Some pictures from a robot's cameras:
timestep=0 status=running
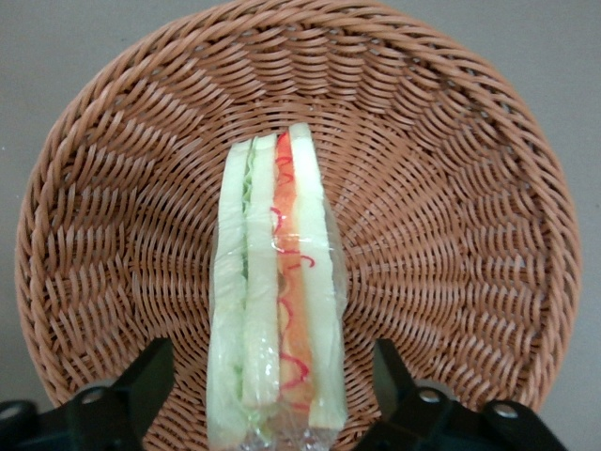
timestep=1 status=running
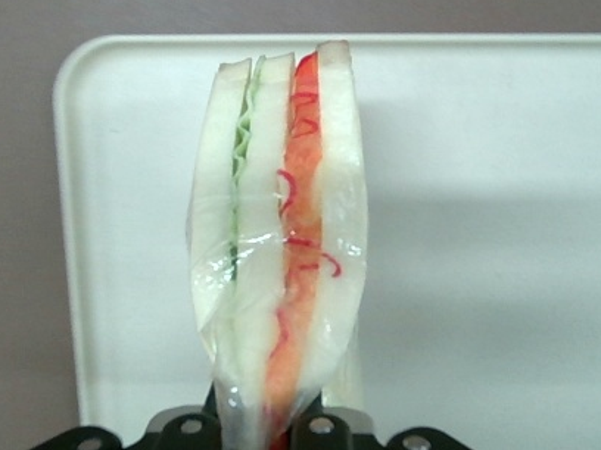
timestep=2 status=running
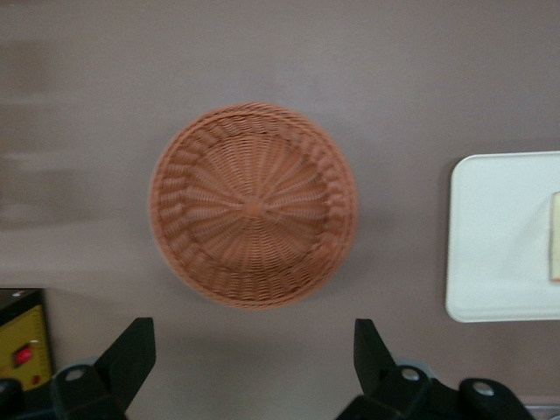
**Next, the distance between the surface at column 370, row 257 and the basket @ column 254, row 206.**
201 millimetres

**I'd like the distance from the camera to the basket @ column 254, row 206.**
516 millimetres

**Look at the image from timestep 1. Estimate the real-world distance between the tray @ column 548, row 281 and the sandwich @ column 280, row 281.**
225 millimetres

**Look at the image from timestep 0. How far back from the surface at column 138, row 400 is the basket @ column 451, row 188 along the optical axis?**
105 millimetres

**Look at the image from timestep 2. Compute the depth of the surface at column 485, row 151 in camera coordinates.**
503 millimetres

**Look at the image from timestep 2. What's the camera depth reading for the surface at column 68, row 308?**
572 millimetres

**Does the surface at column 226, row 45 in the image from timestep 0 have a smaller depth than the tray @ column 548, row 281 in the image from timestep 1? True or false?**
true

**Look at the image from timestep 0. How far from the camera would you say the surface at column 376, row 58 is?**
183 millimetres

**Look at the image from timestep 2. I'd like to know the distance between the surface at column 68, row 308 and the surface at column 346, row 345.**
473 millimetres

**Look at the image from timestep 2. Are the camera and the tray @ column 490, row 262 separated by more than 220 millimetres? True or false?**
true

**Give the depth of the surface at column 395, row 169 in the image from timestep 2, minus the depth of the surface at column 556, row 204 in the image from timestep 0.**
332 millimetres

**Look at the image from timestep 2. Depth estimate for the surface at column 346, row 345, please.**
566 millimetres

